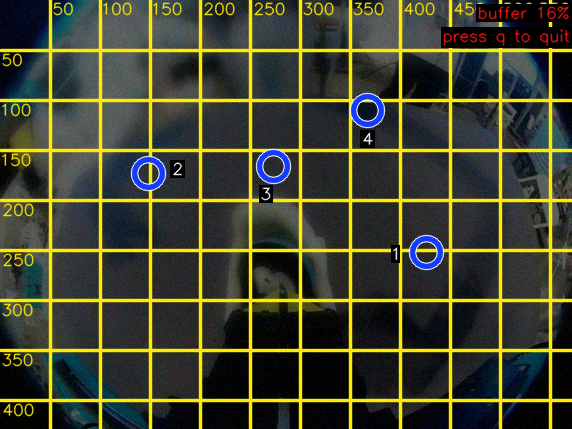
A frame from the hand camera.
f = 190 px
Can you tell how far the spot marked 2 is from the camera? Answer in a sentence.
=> It's about 0.308 m away.
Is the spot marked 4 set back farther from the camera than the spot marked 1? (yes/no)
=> Yes
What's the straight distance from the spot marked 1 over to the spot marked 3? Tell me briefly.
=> About 0.253 m apart.
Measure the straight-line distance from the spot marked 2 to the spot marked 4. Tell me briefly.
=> roughly 0.466 m
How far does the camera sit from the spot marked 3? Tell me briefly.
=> Close to 0.273 m.
